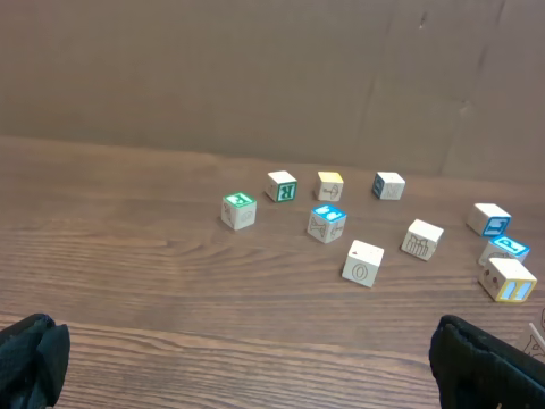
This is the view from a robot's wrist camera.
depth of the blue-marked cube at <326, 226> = 41.1 centimetres
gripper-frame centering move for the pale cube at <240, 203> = 0.5 centimetres to the right, then 11.2 centimetres down
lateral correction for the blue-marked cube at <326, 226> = right
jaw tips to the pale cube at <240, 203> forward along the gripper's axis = 31.1 centimetres
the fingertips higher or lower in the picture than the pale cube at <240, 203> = lower
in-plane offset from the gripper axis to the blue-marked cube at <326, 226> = 10.1 centimetres to the right, then 12.9 centimetres down
